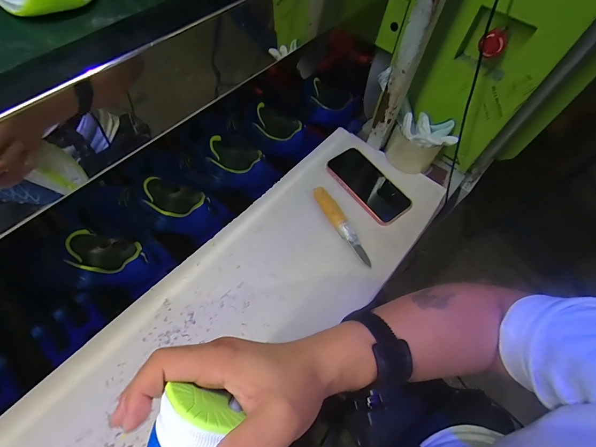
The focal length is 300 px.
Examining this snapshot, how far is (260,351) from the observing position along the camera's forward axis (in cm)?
22.3

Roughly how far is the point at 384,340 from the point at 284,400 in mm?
111

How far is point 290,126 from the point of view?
0.63 m

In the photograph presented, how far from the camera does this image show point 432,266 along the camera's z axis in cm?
142.5

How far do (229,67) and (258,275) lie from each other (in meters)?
0.44

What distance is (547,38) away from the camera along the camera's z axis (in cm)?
36.0

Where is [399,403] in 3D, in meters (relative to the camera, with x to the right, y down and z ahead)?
(0.091, 0.160, 0.267)

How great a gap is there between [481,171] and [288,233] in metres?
0.47

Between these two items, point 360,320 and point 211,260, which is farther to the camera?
point 211,260

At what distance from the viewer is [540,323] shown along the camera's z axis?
0.877 feet

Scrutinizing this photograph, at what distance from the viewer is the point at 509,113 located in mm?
509

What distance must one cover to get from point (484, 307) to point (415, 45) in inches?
14.26

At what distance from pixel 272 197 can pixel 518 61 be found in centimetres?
45.8

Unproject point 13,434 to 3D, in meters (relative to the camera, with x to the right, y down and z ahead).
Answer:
(-0.349, 0.259, 0.367)

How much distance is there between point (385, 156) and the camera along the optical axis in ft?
2.01

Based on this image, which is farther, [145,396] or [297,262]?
[297,262]

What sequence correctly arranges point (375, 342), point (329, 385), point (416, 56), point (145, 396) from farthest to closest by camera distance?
point (416, 56), point (375, 342), point (329, 385), point (145, 396)

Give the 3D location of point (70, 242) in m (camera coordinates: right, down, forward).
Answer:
(-0.348, 0.029, 0.457)

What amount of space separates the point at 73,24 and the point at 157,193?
0.28 m

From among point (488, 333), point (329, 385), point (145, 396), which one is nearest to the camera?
point (145, 396)

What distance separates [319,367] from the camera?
0.23 metres

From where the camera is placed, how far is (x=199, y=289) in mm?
459
